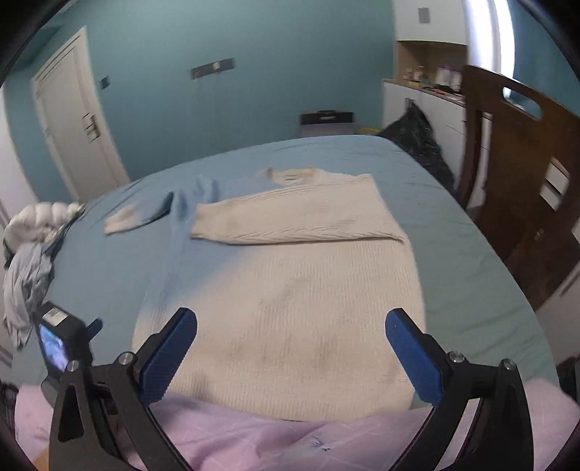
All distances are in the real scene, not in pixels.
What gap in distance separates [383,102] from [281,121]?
1014 mm

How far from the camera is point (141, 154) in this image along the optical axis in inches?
66.22

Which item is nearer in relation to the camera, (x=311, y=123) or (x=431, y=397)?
(x=431, y=397)

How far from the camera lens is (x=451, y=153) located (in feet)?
3.567

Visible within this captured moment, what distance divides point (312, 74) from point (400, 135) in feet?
3.220

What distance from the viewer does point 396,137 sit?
1304mm

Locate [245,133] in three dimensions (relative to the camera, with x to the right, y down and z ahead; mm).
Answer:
(-408, -1043, 1807)

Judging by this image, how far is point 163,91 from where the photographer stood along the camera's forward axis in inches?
53.77

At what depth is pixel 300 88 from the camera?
1615 mm

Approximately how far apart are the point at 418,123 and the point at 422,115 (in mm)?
77

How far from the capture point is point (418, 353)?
2.90 inches

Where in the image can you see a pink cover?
(253, 442)

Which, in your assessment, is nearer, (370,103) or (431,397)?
(431,397)

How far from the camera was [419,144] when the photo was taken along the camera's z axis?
126.5cm

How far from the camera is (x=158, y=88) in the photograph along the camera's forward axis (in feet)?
4.360

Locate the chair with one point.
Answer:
(518,163)

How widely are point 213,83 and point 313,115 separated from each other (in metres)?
0.939

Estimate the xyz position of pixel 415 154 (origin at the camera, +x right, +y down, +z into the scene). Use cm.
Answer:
(85.3, -63.7, 125.1)
